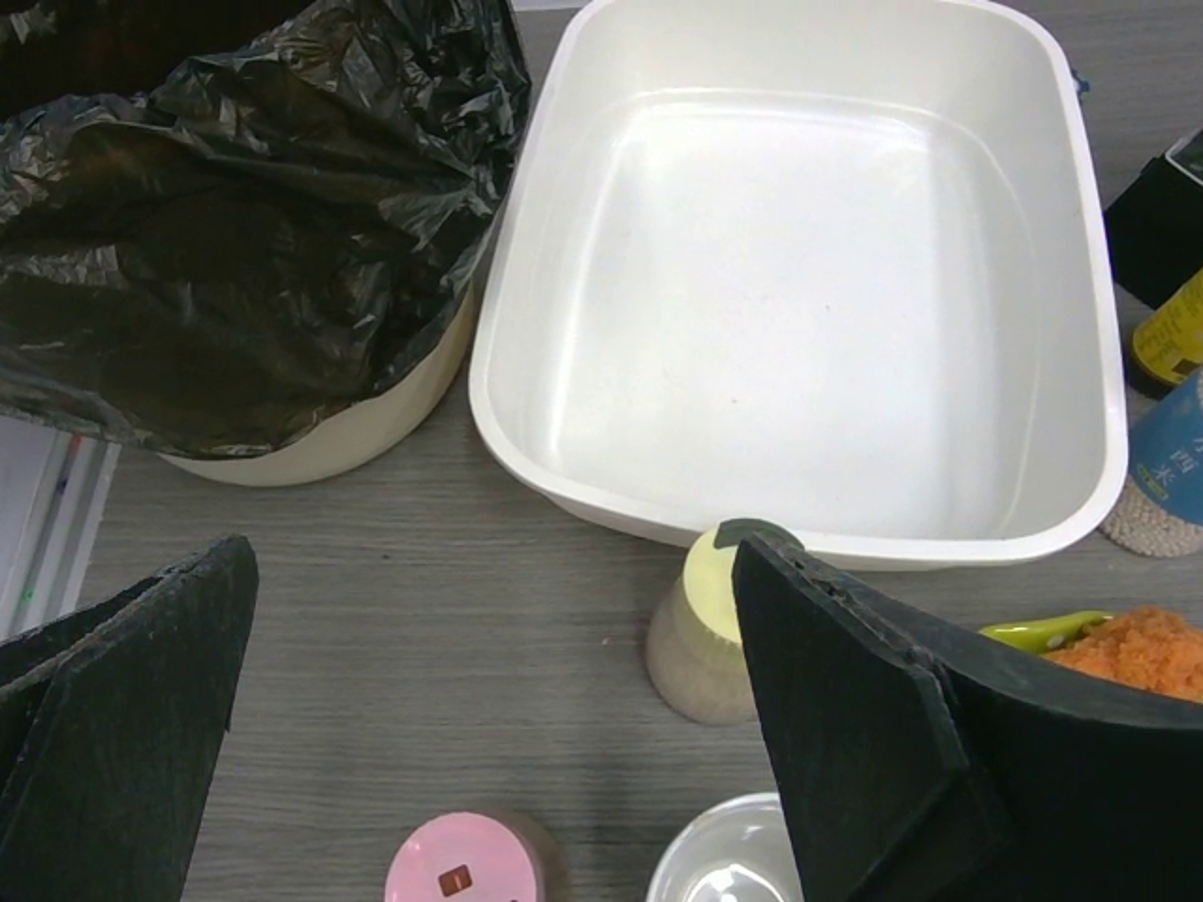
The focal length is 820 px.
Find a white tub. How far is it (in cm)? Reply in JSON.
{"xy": [779, 282], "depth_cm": 46.9}
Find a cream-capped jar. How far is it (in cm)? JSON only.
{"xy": [703, 649], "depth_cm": 29.2}
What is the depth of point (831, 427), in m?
0.423
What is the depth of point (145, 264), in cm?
24.0
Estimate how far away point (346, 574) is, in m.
0.408
